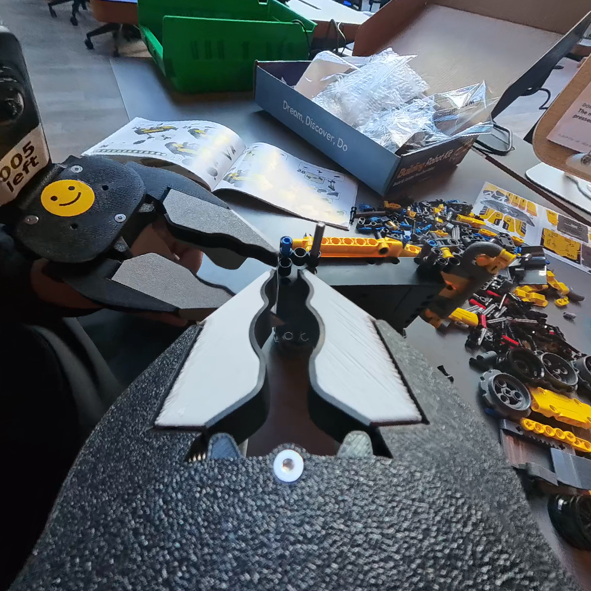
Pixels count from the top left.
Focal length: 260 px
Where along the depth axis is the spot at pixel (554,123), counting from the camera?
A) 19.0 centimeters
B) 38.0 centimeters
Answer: B
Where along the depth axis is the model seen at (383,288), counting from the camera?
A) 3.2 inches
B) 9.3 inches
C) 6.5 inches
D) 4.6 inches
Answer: C
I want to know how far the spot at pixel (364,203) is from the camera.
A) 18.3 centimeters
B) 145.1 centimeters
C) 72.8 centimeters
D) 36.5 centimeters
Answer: D
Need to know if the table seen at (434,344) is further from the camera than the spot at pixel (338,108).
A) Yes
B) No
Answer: B
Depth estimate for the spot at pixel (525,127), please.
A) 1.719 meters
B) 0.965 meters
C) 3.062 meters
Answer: A
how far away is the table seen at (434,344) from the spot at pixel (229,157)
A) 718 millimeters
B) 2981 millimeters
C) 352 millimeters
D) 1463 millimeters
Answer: C
